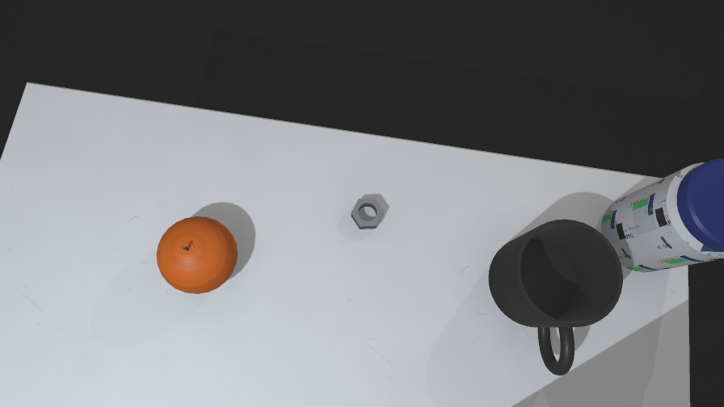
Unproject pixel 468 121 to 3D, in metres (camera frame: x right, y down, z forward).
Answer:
(0.279, -0.215, 1.316)

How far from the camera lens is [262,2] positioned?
4.528 feet

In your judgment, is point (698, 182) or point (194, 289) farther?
point (194, 289)

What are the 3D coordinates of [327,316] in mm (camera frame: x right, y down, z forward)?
(-30, 99, 439)

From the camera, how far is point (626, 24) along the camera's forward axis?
140.5 centimetres

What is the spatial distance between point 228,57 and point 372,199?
3.385 ft

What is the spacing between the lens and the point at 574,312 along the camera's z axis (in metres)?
0.42

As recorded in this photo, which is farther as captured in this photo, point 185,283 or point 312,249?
point 312,249

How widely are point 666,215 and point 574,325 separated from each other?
0.10 m

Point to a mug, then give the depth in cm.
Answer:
(557,283), 44.9 cm

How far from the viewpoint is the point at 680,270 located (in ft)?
1.51

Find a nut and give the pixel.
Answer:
[367, 203]

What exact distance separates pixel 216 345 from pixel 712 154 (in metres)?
1.40

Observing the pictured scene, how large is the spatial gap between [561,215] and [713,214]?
136 millimetres

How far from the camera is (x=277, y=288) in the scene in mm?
443

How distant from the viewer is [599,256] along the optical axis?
40.3 cm

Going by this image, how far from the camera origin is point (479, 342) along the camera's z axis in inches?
17.24

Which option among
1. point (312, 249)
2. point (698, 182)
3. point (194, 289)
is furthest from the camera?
point (312, 249)

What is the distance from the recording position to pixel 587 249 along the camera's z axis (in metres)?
0.42
